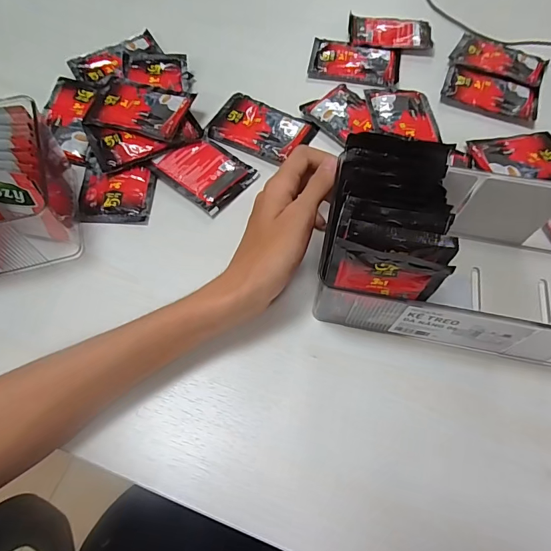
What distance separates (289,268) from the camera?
28.0 cm

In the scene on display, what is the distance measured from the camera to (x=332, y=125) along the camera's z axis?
0.413m

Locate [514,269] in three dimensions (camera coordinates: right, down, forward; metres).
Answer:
(0.205, -0.005, 0.346)

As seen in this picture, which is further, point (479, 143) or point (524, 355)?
point (479, 143)

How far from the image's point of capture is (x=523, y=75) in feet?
1.469

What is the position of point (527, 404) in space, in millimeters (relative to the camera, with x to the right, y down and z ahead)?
(185, 95, 296)

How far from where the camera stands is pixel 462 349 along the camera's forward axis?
12.58 inches

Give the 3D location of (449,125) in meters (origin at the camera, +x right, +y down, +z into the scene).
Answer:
(0.182, -0.156, 0.422)

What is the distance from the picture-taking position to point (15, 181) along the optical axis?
29.2 cm

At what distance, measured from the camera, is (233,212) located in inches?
14.67

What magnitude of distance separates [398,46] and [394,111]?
108 millimetres

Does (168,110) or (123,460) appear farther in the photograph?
(168,110)

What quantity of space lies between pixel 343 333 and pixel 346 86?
0.279 m

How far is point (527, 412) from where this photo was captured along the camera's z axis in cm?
29.4

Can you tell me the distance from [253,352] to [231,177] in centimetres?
16.9

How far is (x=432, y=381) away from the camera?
1.009 ft

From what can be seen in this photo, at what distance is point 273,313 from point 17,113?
0.831 feet

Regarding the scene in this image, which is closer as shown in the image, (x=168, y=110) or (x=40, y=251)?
(x=40, y=251)

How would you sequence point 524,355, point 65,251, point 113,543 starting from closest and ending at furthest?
point 524,355, point 65,251, point 113,543

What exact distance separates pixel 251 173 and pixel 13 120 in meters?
0.195

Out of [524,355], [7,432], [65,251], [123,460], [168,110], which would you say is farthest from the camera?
[168,110]

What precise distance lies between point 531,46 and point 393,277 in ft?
1.338

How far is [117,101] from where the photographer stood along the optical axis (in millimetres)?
401
